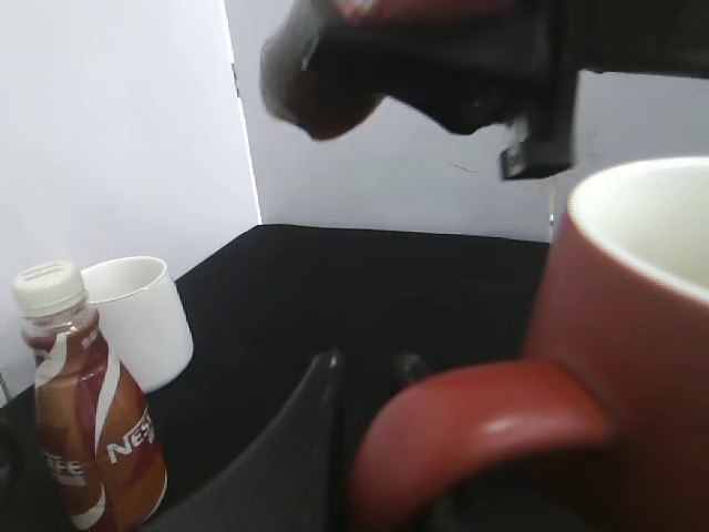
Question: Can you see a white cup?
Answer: Yes

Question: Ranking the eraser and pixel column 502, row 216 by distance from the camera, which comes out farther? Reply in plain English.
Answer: I can't answer that: there isn't an eraser in the photo.

